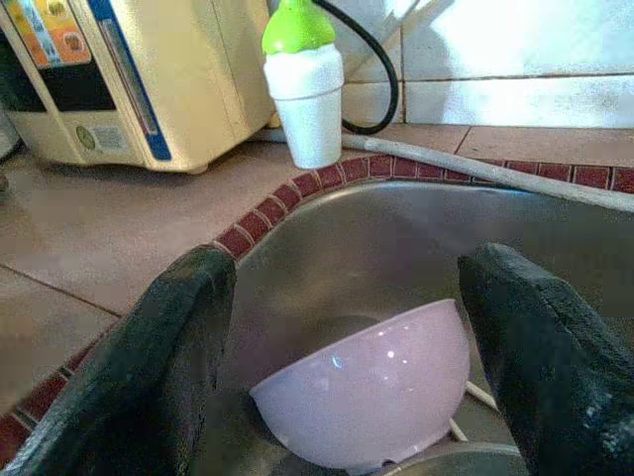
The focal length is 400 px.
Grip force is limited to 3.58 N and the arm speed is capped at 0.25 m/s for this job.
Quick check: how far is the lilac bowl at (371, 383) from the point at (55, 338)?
That's roughly 15.1 centimetres.
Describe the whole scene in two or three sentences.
Two dark gripper fingers reach over a metal sink where a pale pinkish-purple bowl lies tilted on its side. The sink is edged with small dark red tiles and set in a tiled counter. Behind it are a white container with a bright green top, a cream-coloured boxy appliance, a pale hose and a black cable.
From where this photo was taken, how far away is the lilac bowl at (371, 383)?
It's roughly 19.4 centimetres from the lens.
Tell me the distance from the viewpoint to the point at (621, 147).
24.9 centimetres or so.
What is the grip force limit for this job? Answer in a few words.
3.58 N
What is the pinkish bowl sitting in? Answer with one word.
Sink
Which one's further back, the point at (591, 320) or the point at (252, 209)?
That's the point at (252, 209).
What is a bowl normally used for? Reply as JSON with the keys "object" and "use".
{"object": "bowl", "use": "holding food or liquid"}
